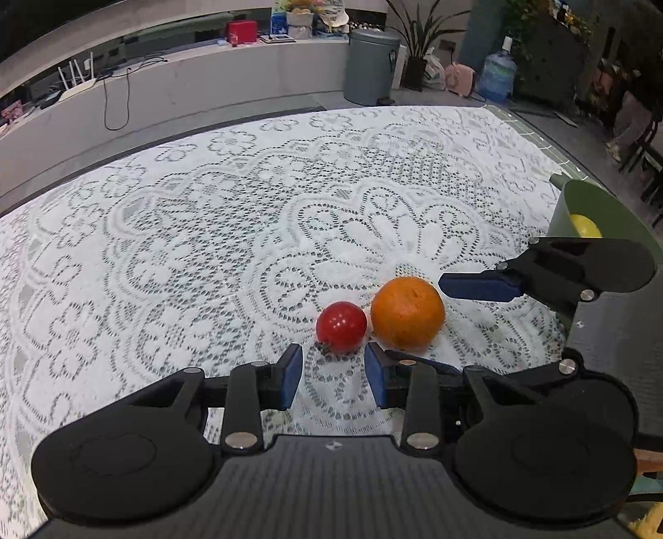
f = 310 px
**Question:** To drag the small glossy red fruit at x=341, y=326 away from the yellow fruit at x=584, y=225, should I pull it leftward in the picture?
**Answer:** yes

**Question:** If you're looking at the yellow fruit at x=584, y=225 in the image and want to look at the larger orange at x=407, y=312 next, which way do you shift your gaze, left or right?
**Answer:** left

